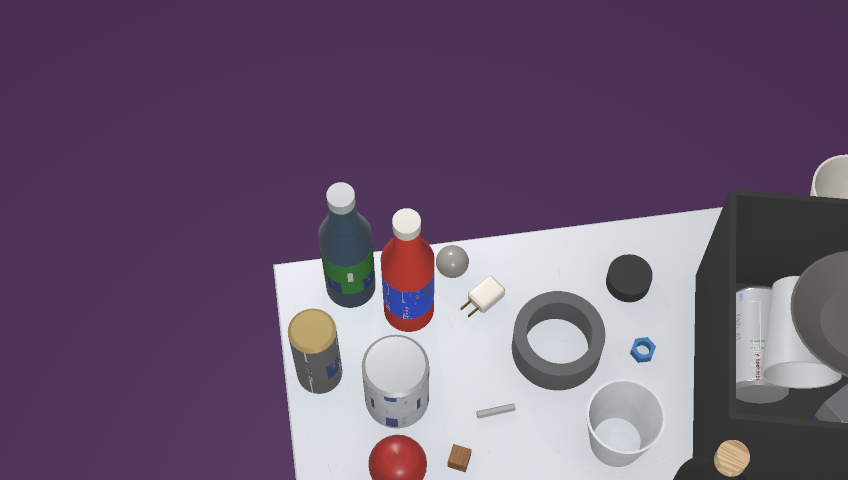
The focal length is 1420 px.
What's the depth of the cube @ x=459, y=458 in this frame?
1.60 meters or so.
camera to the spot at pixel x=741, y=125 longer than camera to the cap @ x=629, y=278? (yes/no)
Yes.
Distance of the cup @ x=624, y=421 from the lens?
Maybe 1.64 meters.
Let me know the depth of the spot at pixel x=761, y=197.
The spot at pixel x=761, y=197 sits about 1.52 meters away.
